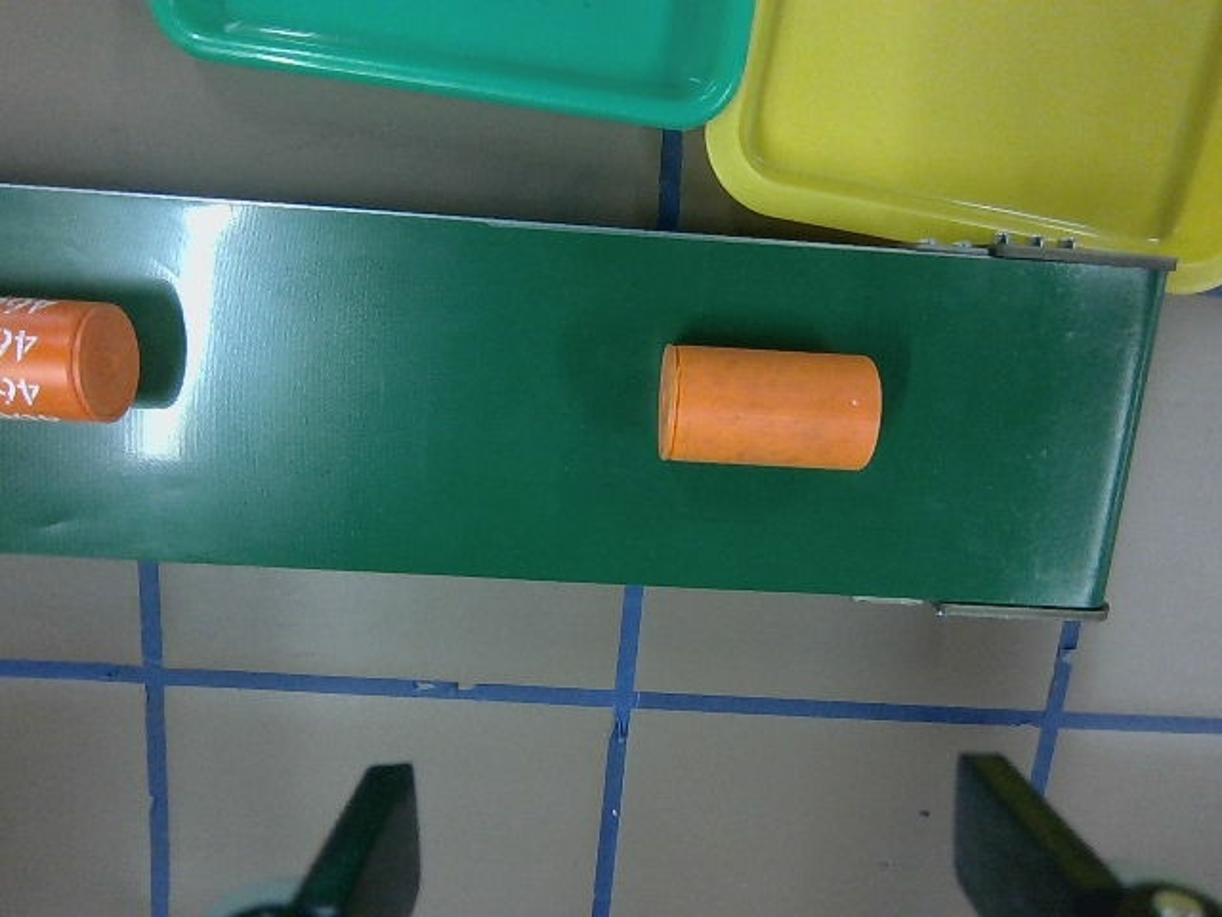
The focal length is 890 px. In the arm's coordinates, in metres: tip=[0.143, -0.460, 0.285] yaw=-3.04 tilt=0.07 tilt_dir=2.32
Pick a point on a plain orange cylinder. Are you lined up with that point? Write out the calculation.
Plain orange cylinder: pixel (783, 409)
Spot straight below the gripper: (622, 510)
Error right in the picture ≈ 0.060 m
Error up in the picture ≈ 0.045 m
Picture right, in the arm's axes = (cos(yaw), sin(yaw)) = (cos(-3.04), sin(-3.04)) = (-0.995, -0.101)
Picture up, in the arm's axes = (-sin(yaw), cos(yaw)) = (0.101, -0.995)
Move = error right * picture right + error up * picture up = 0.060 * (-0.995, -0.101) + 0.045 * (0.101, -0.995) = (-0.055, -0.051) m
Target = tip + move = (0.143, -0.460) + (-0.055, -0.051) = (0.088, -0.511) m
Distance to move = sqrt((-0.055)^2 + (-0.051)^2) = 0.075 m
Lined up (within 0.02 m)? 0.075 >= 0.02, so no
